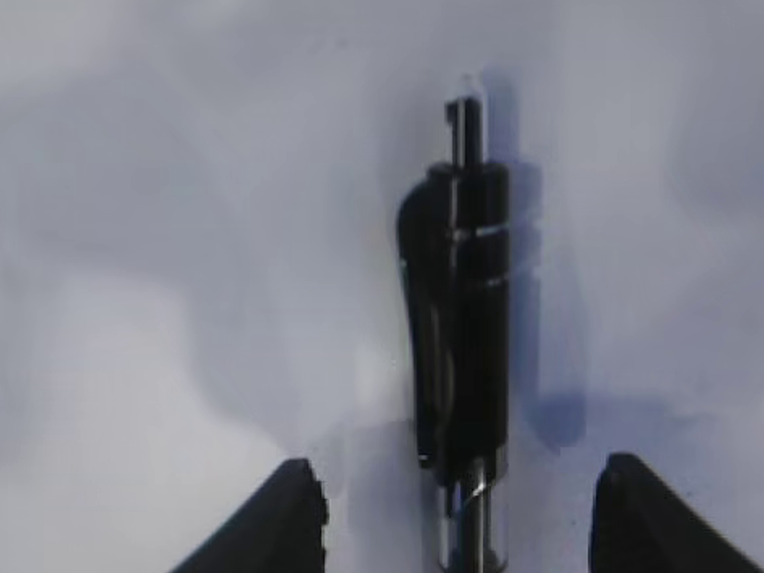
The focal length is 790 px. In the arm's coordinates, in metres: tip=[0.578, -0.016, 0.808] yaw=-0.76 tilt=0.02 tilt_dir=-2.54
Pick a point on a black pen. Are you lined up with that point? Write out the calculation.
Black pen: pixel (465, 441)
Where the gripper would land: (452, 479)
Error right in the image ≈ 0.002 m
Error up in the image ≈ 0.006 m
Image right, in the arm's axes = (cos(yaw), sin(yaw)) = (cos(-0.76), sin(-0.76)) = (0.725, -0.689)
Image up, in the arm's axes = (-sin(yaw), cos(yaw)) = (0.689, 0.725)
Move = error right * image right + error up * image up = 0.002 * (0.725, -0.689) + 0.006 * (0.689, 0.725) = (0.006, 0.003) m
Target = tip + move = (0.578, -0.016) + (0.006, 0.003) = (0.584, -0.013) m
Distance to move = sqrt(0.006^2 + 0.003^2) = 0.007 m
Lined up (within 0.02 m)? 0.007 < 0.02, so yes
